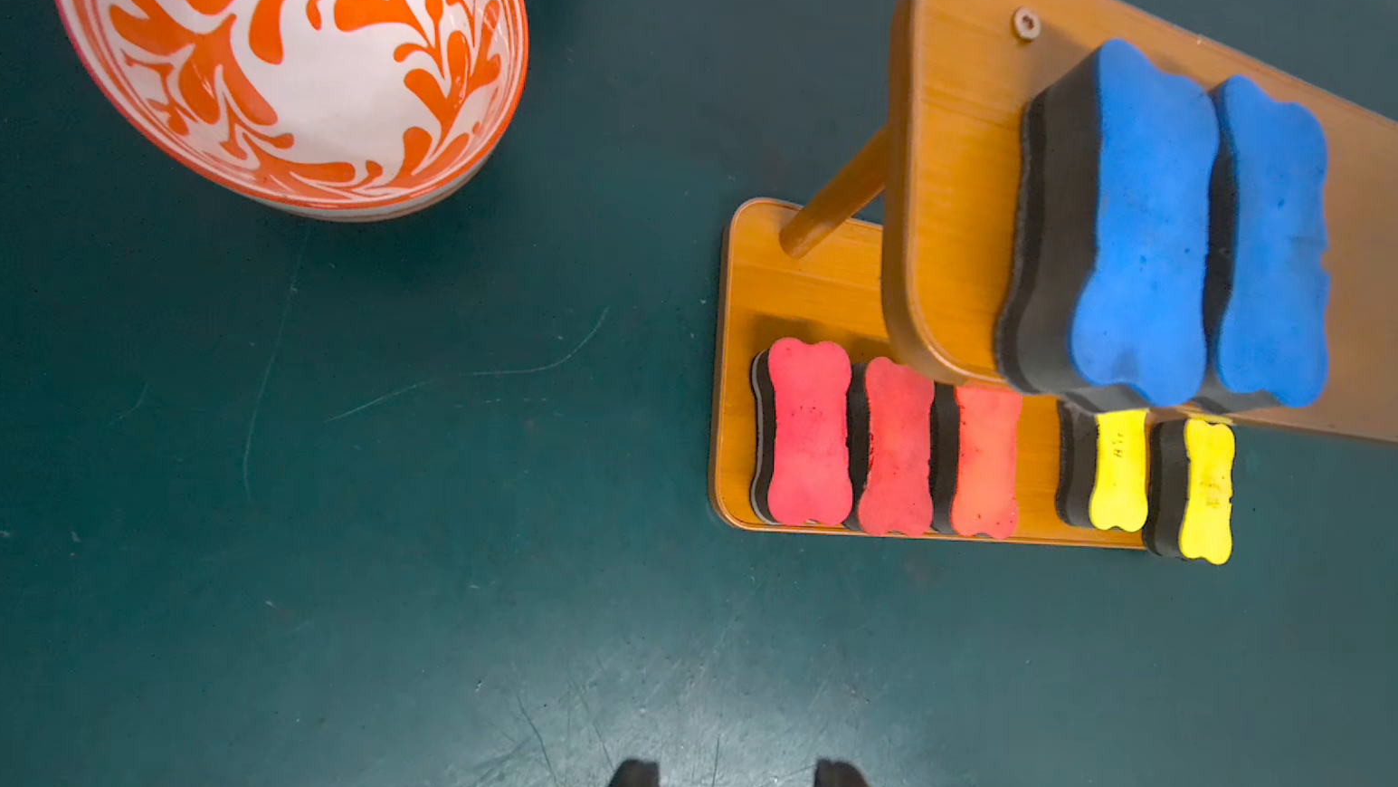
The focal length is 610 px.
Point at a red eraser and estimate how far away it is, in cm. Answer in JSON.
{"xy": [799, 492], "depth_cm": 24.1}
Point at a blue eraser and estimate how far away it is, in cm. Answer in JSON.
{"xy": [1269, 171], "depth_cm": 13.9}
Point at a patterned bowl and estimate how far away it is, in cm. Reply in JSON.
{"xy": [310, 58], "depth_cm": 20.5}
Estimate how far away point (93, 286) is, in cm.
19.5
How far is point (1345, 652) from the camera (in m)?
0.394
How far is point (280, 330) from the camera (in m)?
0.211
